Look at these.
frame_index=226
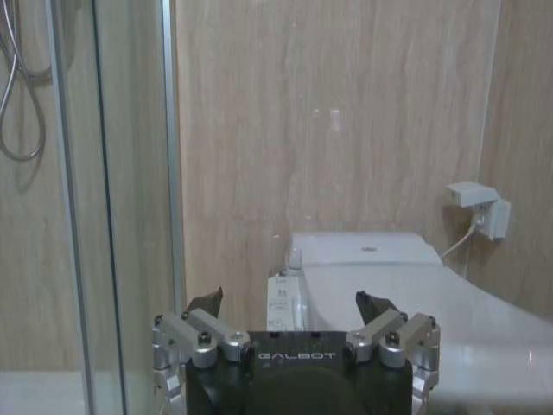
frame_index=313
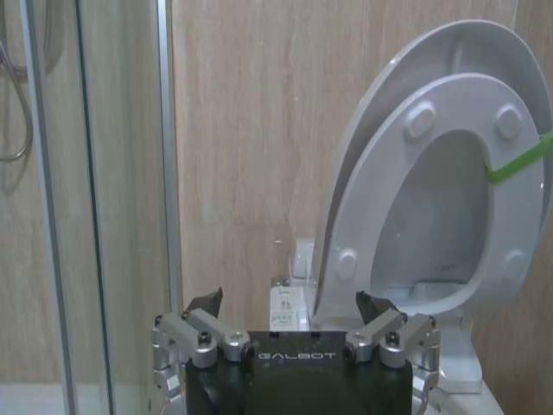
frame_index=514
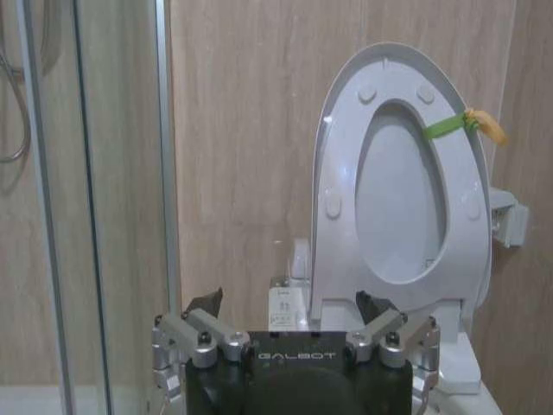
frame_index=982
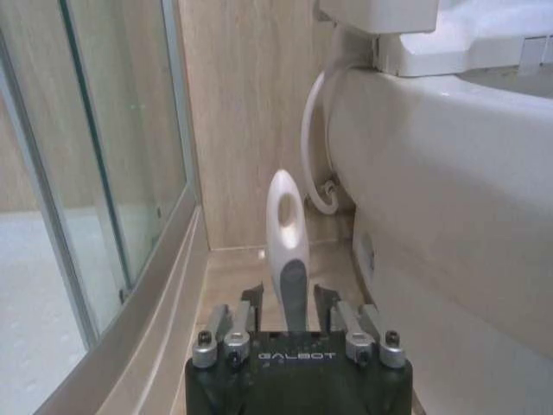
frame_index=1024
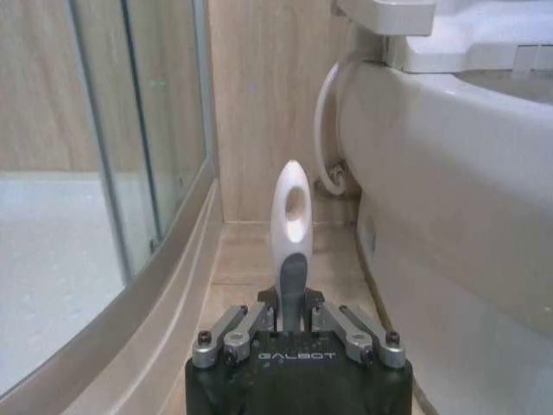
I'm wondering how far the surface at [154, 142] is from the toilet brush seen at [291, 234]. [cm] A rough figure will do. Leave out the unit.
43
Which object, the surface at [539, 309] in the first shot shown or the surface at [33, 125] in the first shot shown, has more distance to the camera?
surface at [33, 125] in the first shot shown
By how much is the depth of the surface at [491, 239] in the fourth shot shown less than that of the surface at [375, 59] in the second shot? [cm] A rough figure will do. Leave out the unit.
59
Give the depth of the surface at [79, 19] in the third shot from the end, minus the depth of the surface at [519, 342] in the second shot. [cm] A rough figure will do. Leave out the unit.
-33
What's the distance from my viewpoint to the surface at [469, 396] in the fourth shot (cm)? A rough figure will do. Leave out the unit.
40
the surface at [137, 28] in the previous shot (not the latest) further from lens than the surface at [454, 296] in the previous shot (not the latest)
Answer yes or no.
Yes.
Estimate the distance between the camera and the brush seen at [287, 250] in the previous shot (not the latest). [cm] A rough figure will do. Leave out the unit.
16
